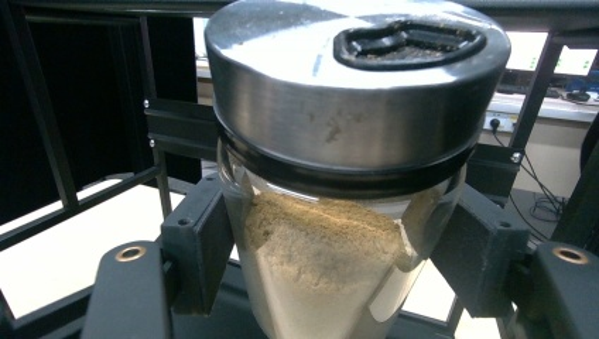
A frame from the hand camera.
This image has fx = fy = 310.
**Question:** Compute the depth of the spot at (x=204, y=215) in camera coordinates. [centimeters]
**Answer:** Around 7.5 centimeters.

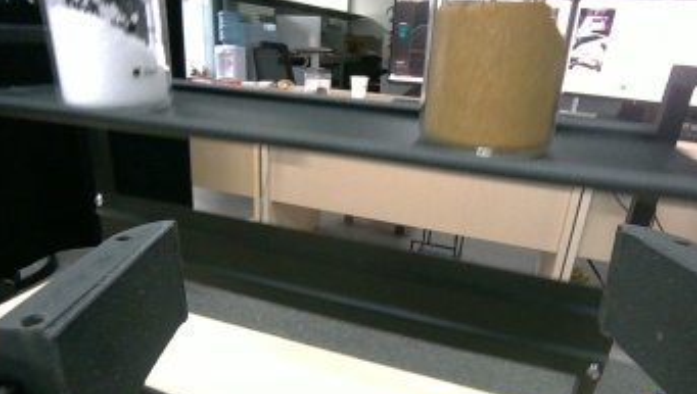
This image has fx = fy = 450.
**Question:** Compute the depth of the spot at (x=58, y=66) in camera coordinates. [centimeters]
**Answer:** Around 21.9 centimeters.

